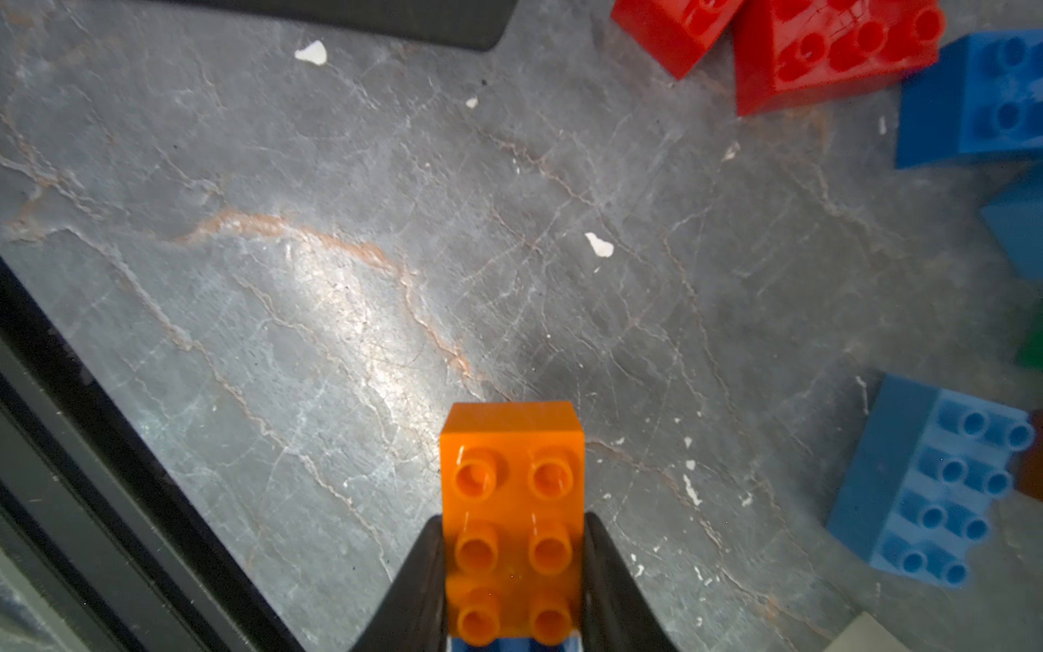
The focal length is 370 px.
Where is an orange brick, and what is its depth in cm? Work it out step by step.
Pixel: (508, 446)
Edge pixels: (443, 525), (583, 522)
Span in pixels = √((583 - 443)² + (525 - 522)²) = 140 px
Real span ≈ 3.1 cm
Depth = focal length · real span / span in pixels = 370 · 3.1 / 140 = 8.2 cm
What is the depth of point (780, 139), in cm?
12.8
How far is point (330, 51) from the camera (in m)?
0.12
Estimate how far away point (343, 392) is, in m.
0.14
